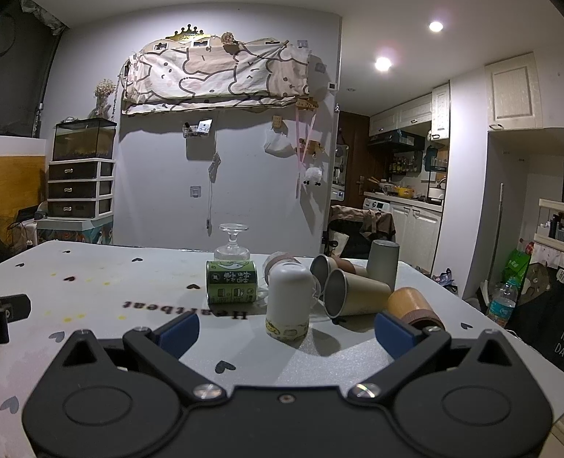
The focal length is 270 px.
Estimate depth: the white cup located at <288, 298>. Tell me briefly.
About 0.34 m from the camera.
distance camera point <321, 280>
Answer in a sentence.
I'd say 0.49 m.
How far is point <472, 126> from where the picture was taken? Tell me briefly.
Close to 1.41 m.
